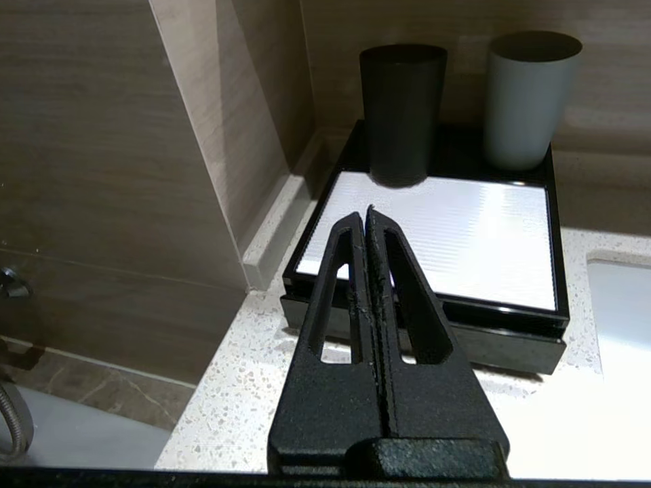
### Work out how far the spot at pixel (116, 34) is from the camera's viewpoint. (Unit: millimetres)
275 millimetres

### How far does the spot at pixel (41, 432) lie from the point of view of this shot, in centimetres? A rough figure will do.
61 centimetres

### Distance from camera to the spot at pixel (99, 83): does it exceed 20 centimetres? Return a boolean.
true

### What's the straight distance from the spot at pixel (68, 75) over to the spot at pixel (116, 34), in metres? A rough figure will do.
0.06 metres

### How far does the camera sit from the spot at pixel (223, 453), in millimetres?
322 millimetres

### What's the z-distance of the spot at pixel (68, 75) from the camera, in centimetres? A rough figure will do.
31 centimetres

